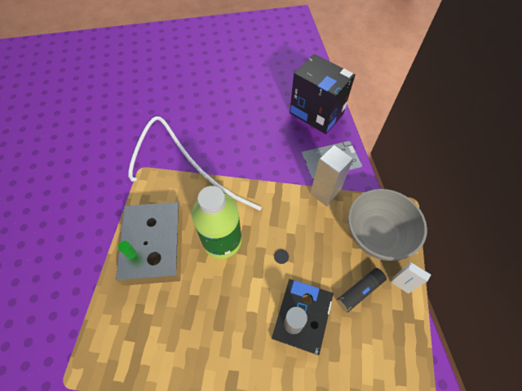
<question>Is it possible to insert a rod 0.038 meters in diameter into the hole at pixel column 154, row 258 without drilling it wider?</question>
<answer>no</answer>
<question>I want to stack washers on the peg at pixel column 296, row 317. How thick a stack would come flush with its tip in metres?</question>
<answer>0.046</answer>
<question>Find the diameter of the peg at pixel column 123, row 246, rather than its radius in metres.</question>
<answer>0.015</answer>
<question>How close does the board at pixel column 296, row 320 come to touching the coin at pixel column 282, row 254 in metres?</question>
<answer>0.024</answer>
